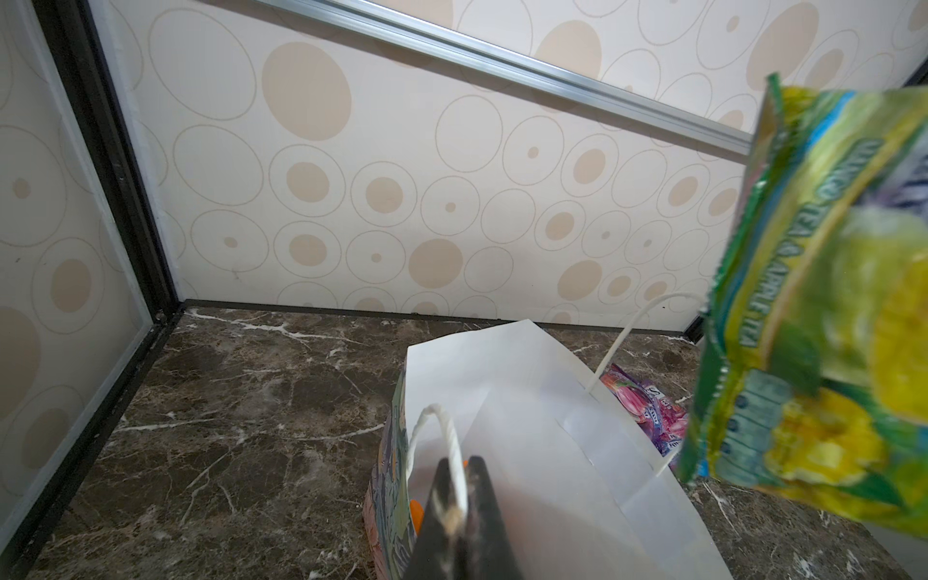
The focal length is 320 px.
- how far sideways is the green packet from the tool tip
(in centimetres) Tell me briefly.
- Roughly 11.5 cm right.
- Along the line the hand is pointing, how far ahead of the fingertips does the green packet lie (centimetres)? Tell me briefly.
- Still 1.5 cm.
